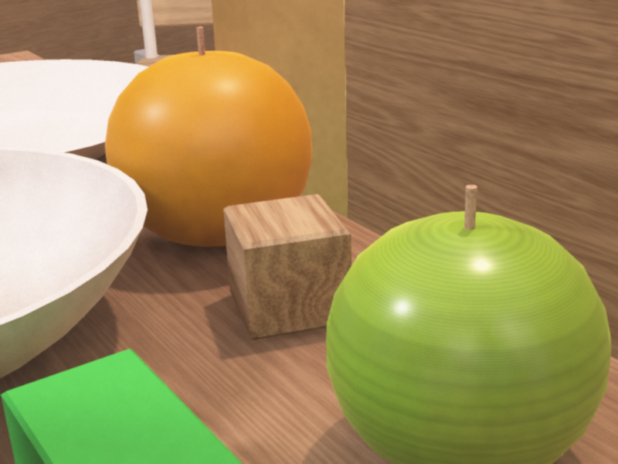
1. Estimate the true distance between the spot at (196, 74) and the block at (285, 263). Measure in centimeters.
8
2. hey which is further back, the spot at (96, 203) or the block at (285, 263)
spot at (96, 203)
3. What is the depth value of the spot at (297, 100), in centimeters?
34
4. Which of these is closer to the viewer: the spot at (227, 14) or the spot at (69, 215)?
spot at (69, 215)
